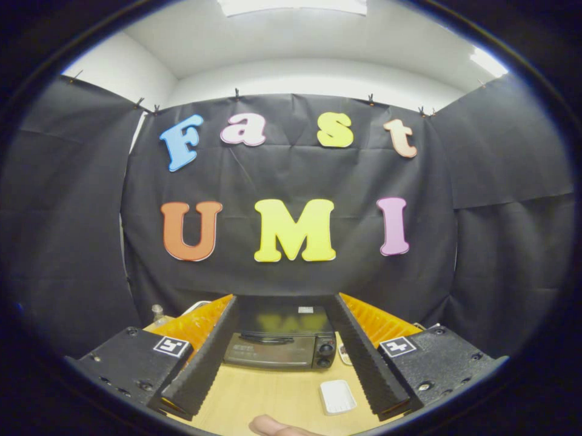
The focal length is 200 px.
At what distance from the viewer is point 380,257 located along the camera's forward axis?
809 mm

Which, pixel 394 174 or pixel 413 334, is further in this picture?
pixel 394 174

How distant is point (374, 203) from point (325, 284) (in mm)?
474

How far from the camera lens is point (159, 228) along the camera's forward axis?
0.82m

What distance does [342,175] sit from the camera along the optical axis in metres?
0.87

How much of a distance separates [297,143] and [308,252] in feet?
1.92

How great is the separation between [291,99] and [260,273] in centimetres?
106.0

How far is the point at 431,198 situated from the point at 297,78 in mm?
1251

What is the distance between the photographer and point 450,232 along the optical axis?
810mm

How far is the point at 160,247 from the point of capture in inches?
31.66

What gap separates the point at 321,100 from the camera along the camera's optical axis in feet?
3.01

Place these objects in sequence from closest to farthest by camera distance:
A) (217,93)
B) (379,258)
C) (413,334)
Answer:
1. (413,334)
2. (379,258)
3. (217,93)

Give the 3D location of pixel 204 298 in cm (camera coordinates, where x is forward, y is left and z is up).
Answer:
(77.4, 40.3, -43.3)

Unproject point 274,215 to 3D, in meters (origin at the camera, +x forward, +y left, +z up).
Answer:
(0.842, 0.069, 0.011)

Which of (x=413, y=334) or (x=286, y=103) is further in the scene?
(x=286, y=103)

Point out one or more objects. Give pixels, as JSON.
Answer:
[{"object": "wooden counter", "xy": [265, 396]}]

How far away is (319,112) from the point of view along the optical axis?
911 millimetres

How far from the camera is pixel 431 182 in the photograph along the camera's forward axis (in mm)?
845
